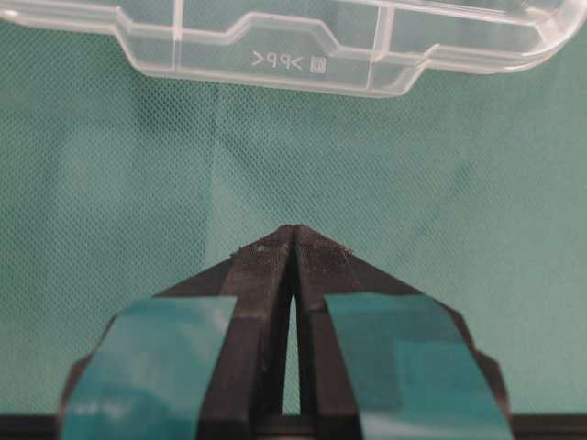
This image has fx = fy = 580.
Need depth of the surface at [241, 171] from the camera. In centimeters, please.
Answer: 19.8 cm
Checking: how far is the surface at [408, 385] from my camera right now in centimeters?
Answer: 6.8 cm
In this picture, how far from the camera is the surface at [168, 125] in centimeters?
Answer: 19.0 cm
Say how far the surface at [168, 125] is from the surface at [408, 385]. In centimeters, please.
Answer: 14.1 cm
From this vantage point, how far off is the surface at [80, 78] in centimeters?
Answer: 18.1 cm
Estimate the camera's range to the surface at [470, 92]. In centimeters, please.
Answer: 20.7 cm
